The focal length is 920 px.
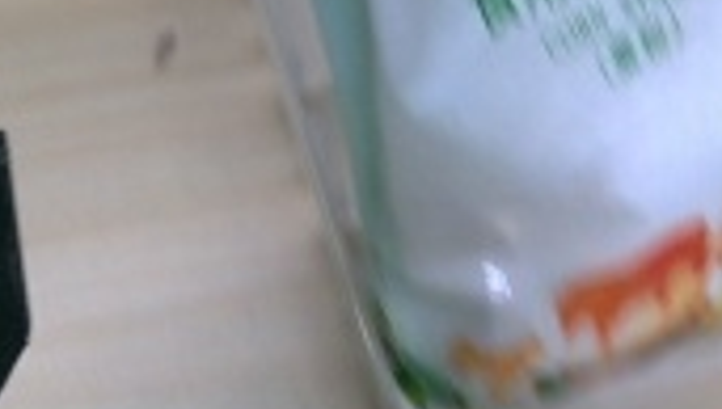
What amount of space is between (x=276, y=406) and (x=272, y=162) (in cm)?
7.7

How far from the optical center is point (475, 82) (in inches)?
5.83

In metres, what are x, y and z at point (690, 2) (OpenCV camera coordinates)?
(0.058, -0.036, 0.158)

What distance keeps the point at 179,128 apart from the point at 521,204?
6.12 inches

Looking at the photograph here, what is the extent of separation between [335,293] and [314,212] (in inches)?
1.07

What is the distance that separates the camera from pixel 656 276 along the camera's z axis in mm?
170

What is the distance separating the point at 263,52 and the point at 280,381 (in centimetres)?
11.5

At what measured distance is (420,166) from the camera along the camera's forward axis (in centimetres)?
15.3

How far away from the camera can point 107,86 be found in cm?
29.3

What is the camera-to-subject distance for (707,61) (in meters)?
0.162

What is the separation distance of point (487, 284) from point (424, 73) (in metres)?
0.040

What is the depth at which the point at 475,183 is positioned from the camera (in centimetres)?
15.4

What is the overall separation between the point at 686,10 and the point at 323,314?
0.436 feet

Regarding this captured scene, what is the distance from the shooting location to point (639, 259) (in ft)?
0.549

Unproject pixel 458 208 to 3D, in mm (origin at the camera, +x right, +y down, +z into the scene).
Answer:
(17, 1, 156)

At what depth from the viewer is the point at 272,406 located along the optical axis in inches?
9.40

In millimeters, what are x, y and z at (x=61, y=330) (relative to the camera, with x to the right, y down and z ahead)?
(-80, 34, 248)

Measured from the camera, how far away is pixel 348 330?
250 millimetres
